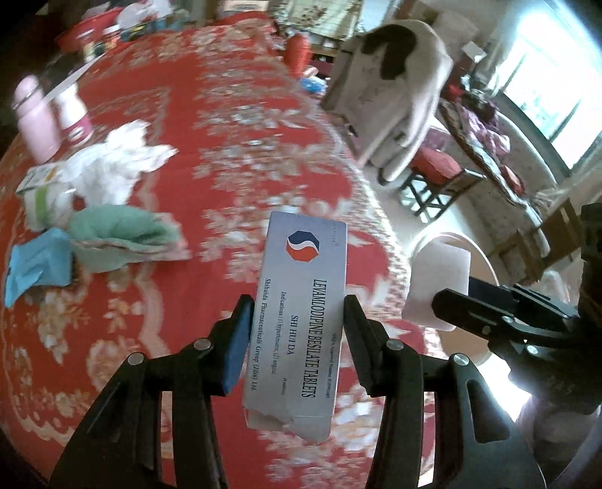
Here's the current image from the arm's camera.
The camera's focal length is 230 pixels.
Tell me if the medicine box seen at (301, 316) is nearer to the camera than 20 centimeters.
1) No 2) Yes
=> 2
Give the depth of point (409, 138) relative to the camera.
1) 38.4 centimeters 2) 62.4 centimeters 3) 14.6 centimeters 4) 23.7 centimeters
=> 2
Straight-line distance, the medicine box seen at (301, 316) to point (181, 163)?
1) 44.8 centimeters 2) 23.6 centimeters
=> 2
How far do you reckon point (452, 347) is from point (464, 333)?
1) 7.3 centimeters 2) 4.6 centimeters
=> 2
how far away is point (452, 347) from the camera in this shot
1) 41.2 centimeters 2) 21.1 centimeters
=> 1
Point (181, 163) — depth?
1) 11.3 centimeters 2) 5.2 centimeters 3) 24.3 centimeters 4) 2.4 centimeters
=> 3
When you look at this photo, can you tell me which of the two, point (435, 168) or point (321, 256), is positioned farther away from the camera that took it?
1) point (321, 256) 2) point (435, 168)
=> 2
From the camera's viewpoint, is point (434, 213) closer in than point (464, 333)?
1) No 2) Yes
=> 1
